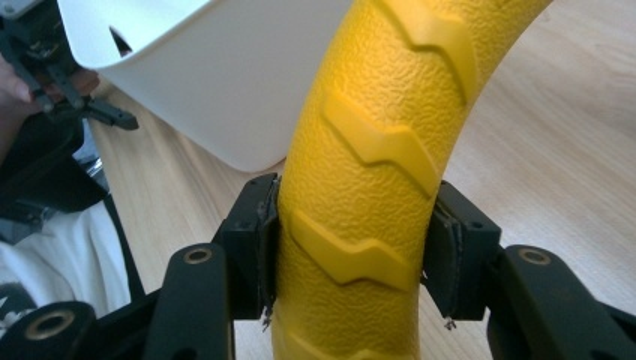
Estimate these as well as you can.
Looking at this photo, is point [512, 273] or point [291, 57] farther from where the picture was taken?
point [291, 57]

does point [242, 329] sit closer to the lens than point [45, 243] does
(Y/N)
Y

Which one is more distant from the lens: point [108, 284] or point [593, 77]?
point [108, 284]

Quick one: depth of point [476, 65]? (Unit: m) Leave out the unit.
0.062

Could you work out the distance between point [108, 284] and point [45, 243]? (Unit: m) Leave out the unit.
0.128

